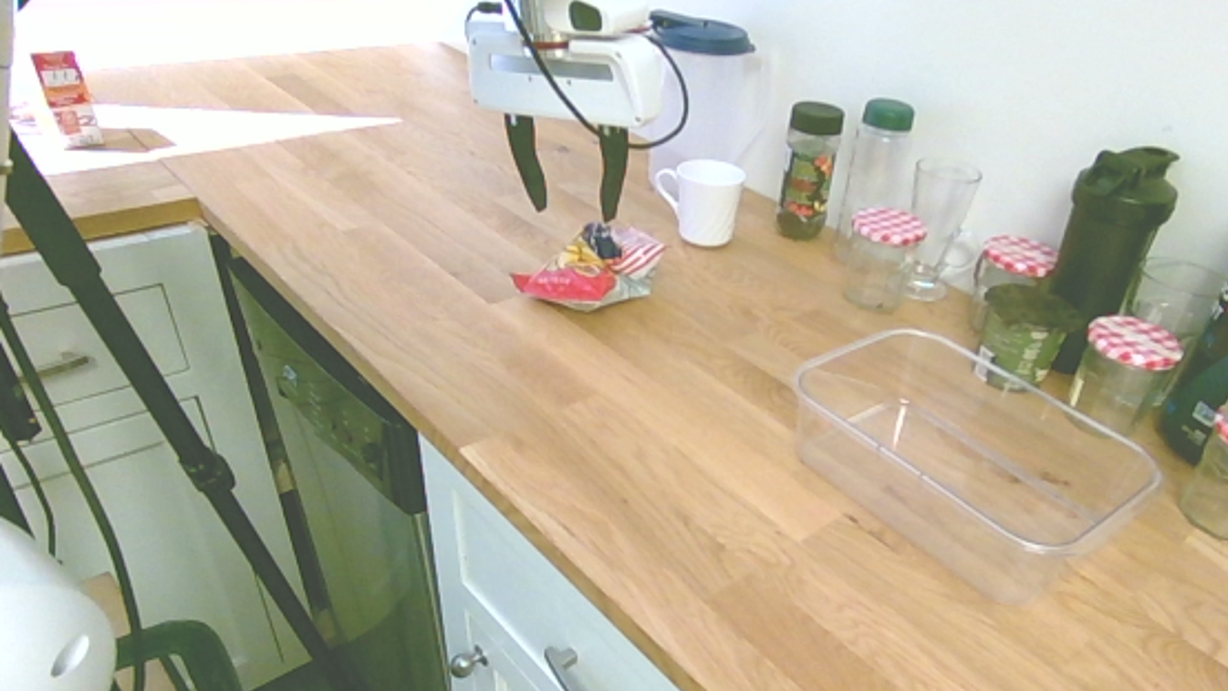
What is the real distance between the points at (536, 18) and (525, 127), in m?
0.121
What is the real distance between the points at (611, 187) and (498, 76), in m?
0.147
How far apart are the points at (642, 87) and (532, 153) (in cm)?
15.8
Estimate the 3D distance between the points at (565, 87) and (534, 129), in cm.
7.8
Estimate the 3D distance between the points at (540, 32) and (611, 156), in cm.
12.1
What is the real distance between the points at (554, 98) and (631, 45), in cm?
9.9
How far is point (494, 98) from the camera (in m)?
0.836
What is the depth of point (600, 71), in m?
0.770
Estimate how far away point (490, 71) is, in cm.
82.3
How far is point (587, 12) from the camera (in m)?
0.727
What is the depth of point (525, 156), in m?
0.864
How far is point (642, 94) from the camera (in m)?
0.765
